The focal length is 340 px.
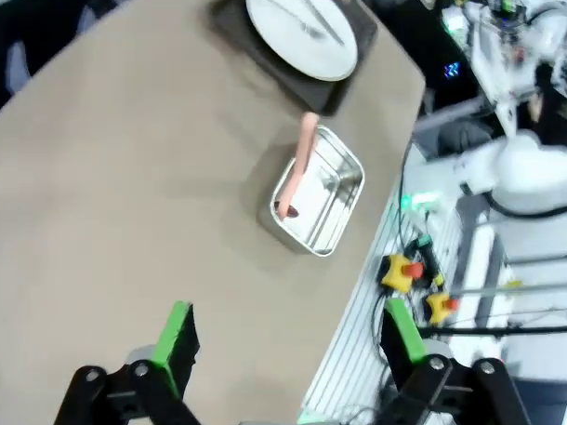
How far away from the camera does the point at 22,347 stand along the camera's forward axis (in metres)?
0.282

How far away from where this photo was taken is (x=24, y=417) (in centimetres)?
25.8

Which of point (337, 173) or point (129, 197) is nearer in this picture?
point (129, 197)

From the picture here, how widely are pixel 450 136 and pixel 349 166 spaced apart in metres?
2.451

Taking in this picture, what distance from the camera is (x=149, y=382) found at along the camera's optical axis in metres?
0.088

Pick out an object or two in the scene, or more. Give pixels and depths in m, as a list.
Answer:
- table [127,192]: 0.390 m

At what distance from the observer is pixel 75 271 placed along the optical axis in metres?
0.338

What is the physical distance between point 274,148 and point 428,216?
24.27 inches

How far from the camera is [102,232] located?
1.195 feet

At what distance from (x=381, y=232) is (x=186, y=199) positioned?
585 millimetres

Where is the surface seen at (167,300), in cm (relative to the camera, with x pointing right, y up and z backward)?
(-14.5, -11.0, -39.7)

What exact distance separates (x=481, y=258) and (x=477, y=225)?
0.127 meters

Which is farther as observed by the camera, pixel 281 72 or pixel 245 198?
pixel 281 72

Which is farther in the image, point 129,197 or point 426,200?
point 426,200

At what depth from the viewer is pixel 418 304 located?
912mm

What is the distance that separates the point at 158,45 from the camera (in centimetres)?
43.6

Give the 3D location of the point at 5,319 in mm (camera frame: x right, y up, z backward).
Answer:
(-316, -120, -276)

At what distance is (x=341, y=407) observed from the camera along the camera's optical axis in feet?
2.299
